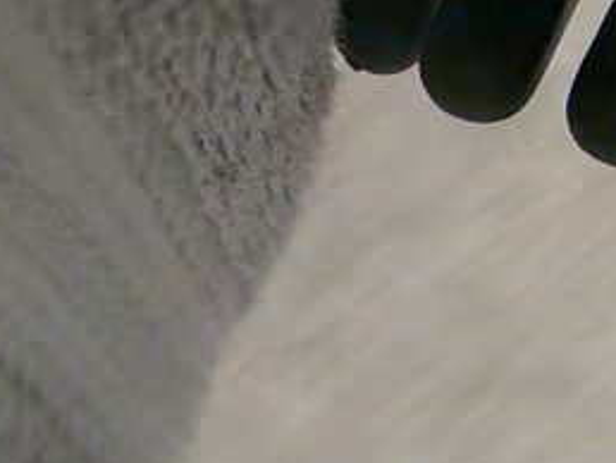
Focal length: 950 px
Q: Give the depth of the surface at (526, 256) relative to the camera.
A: Approx. 54.9 cm
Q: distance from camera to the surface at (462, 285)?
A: Approx. 55.6 cm
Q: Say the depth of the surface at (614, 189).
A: Approx. 54.1 cm
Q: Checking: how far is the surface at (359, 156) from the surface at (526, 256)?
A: Approx. 11.6 cm
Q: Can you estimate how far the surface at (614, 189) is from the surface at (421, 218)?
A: Approx. 11.4 cm
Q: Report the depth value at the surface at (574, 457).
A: Approx. 53.5 cm
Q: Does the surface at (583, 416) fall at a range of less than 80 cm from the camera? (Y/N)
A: Y
